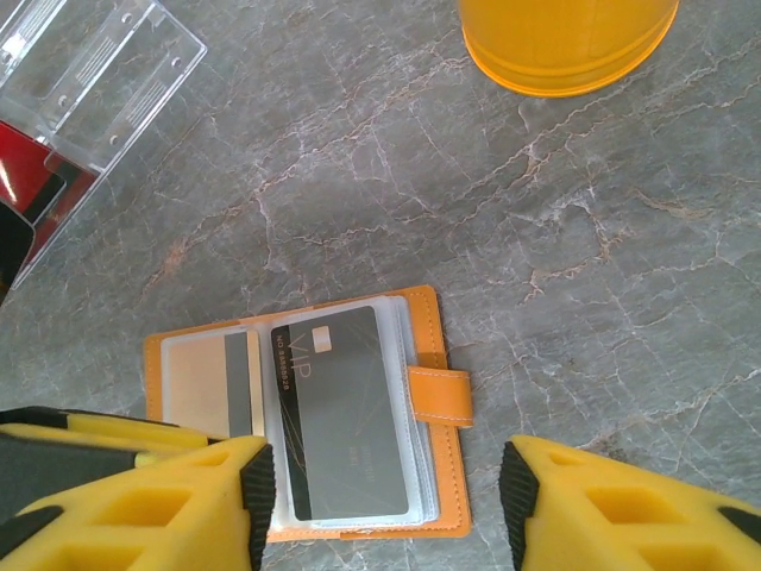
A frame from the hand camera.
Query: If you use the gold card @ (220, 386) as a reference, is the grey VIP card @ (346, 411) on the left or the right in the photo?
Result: right
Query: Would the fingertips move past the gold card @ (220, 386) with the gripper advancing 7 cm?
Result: no
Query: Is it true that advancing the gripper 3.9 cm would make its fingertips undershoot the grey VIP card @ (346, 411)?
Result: yes
